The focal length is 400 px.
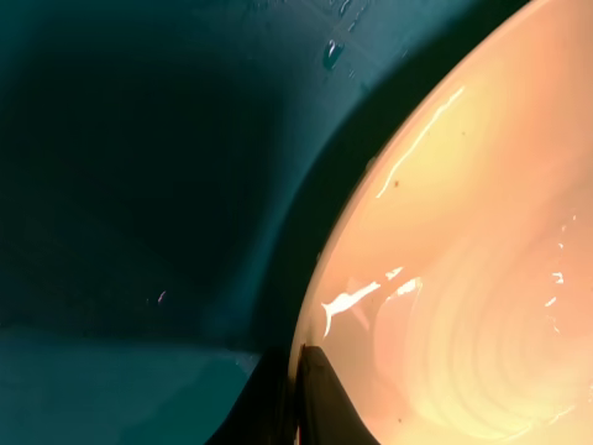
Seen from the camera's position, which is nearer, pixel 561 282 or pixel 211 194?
pixel 211 194

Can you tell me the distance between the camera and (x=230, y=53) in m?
0.077

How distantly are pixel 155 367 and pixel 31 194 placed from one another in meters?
0.050

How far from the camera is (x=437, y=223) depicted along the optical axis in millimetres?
94

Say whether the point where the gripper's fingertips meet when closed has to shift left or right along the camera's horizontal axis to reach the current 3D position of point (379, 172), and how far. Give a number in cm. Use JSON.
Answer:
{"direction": "right", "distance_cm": 2.0}

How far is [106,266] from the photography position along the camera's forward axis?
88 millimetres

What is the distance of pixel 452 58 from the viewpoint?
0.273ft

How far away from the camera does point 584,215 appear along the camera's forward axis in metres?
0.102

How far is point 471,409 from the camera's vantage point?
0.118 m

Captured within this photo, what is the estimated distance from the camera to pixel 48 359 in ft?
0.309

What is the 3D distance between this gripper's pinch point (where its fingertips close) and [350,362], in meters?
0.017

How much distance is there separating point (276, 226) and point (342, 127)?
26mm

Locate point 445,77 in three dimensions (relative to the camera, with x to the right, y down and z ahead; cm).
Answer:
(3.1, -3.0, 8.4)

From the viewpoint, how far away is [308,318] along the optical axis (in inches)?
3.74

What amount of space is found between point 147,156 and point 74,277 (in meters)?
0.033

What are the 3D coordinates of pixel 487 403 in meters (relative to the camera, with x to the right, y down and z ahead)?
(0.057, 0.054, 0.119)

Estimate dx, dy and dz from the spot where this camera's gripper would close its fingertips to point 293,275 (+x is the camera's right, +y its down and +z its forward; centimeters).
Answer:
(0.1, -2.2, 0.0)

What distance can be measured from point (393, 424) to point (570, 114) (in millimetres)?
92

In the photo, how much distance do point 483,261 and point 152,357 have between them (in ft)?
0.283

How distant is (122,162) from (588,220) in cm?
11.3

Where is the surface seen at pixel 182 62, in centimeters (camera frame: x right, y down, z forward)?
(-2.2, -3.1, 7.7)

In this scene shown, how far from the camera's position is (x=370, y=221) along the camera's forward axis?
0.091 metres

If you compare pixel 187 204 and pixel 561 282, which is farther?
pixel 561 282
